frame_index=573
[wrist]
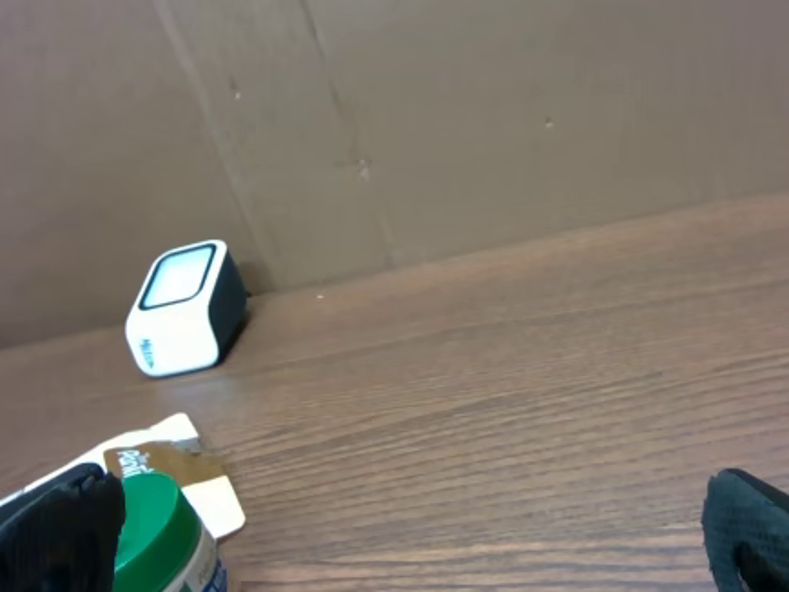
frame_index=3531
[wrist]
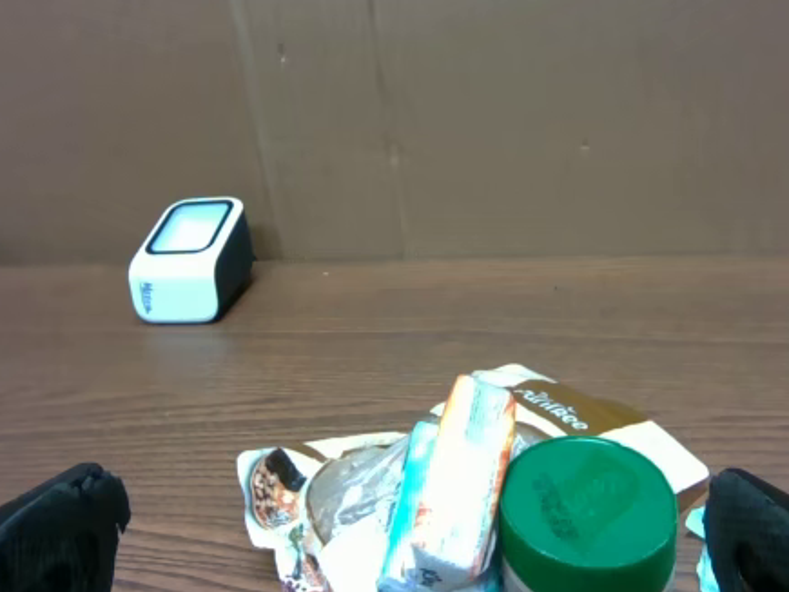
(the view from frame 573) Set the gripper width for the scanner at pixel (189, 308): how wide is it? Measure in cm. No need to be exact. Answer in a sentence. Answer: It measures about 12 centimetres.
